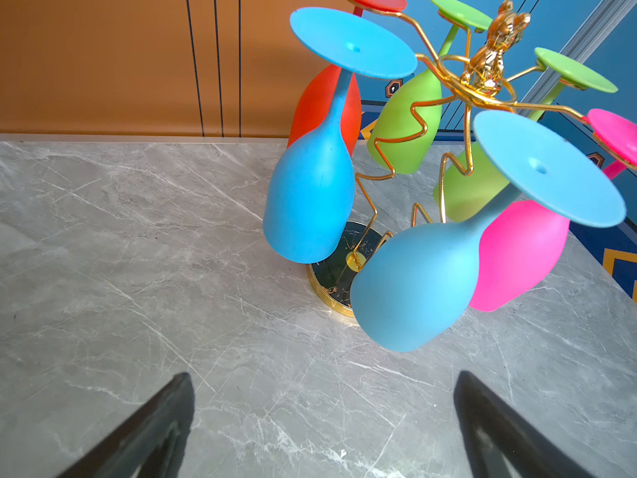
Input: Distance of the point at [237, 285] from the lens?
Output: 15 inches from the camera.
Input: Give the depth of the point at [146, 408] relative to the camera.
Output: I'd estimate 3 inches.
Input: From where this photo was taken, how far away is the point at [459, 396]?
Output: 4 inches.
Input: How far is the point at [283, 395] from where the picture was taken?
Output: Around 13 inches.
